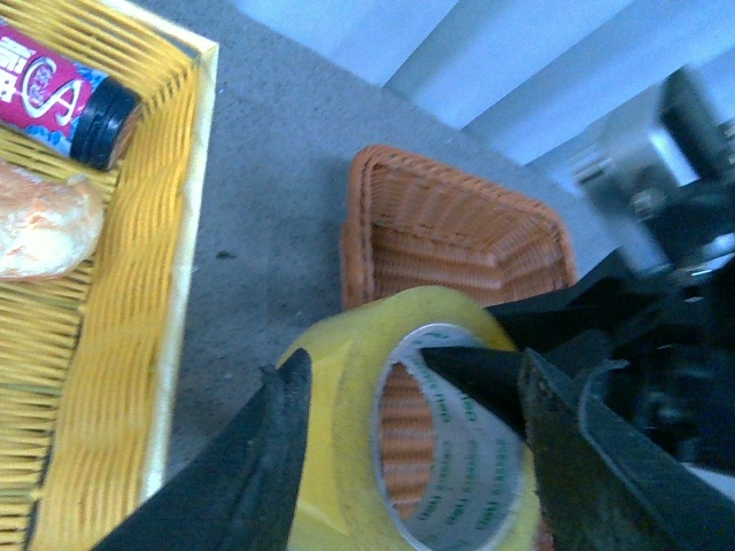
Question: For the log: distance between the brown basket at [459, 230] and the surface at [56, 279]?
Answer: 12.1 inches

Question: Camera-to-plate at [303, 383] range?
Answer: not in view

Question: Locate a bottle and estimate the distance from the camera (inches).
Answer: [57, 86], 8.6 inches

Question: Depth to the tape at [346, 426], please.
Answer: 5.1 inches

Question: Compared with the surface at [383, 262], is the surface at [191, 180] farther from the camera? (Y/N)
Answer: N

Question: What's the depth to the surface at [66, 424]?
Answer: 8.5 inches

